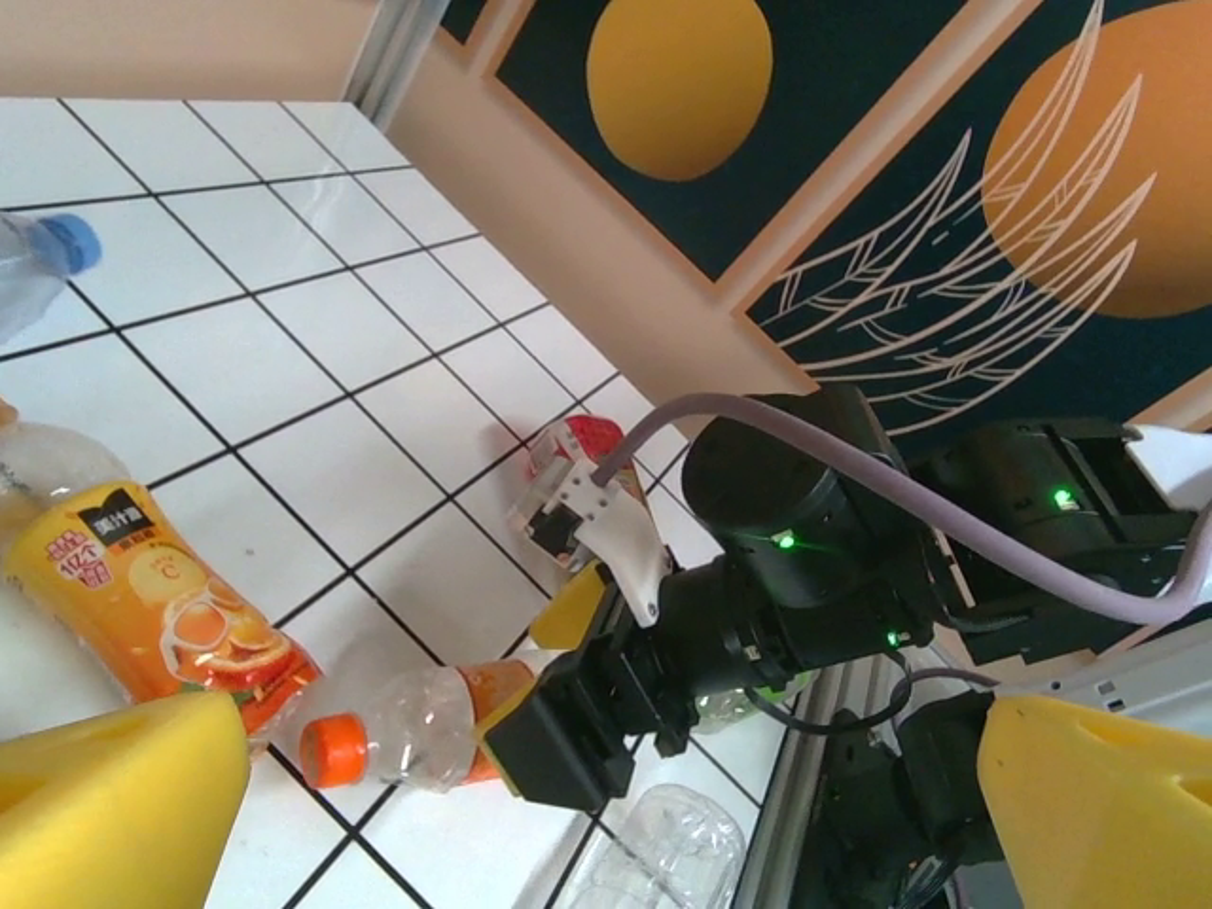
A grasp on the orange cap at pixel (334, 739) requires a jaw opening of about 0.029m.
The picture puts the orange-capped bottle at pixel (89, 548) at a depth of 0.298m.
